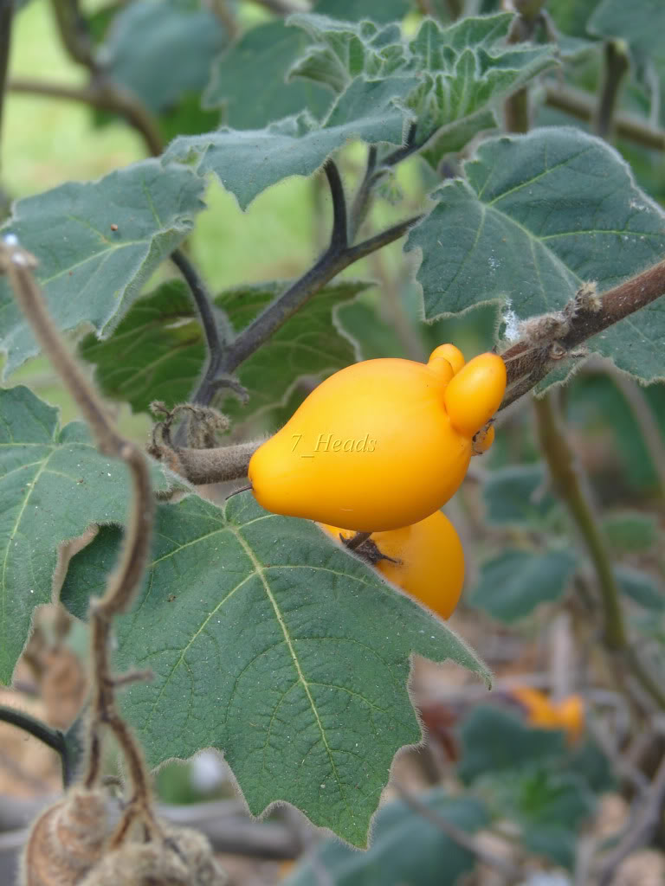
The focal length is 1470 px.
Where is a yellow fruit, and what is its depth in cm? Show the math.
Location: (372, 445)
Edge pixels: (257, 498), (504, 374)
Apparent size = √((504 - 257)² + (498 - 374)²) = 276 px
True size ≈ 6.0 cm
Depth = focal length · true size / apparent size = 1470 · 6.0 / 276 = 32.0 cm
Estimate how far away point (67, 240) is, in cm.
40.3
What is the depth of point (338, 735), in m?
0.339
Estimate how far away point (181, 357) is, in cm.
44.5
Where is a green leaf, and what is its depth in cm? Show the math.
Location: (274, 658)
Edge pixels: (104, 541), (391, 757)
Apparent size = √((391 - 104)² + (757 - 541)²) = 359 px
True size ≈ 8.5 cm
Depth = focal length · true size / apparent size = 1470 · 8.5 / 359 = 34.8 cm
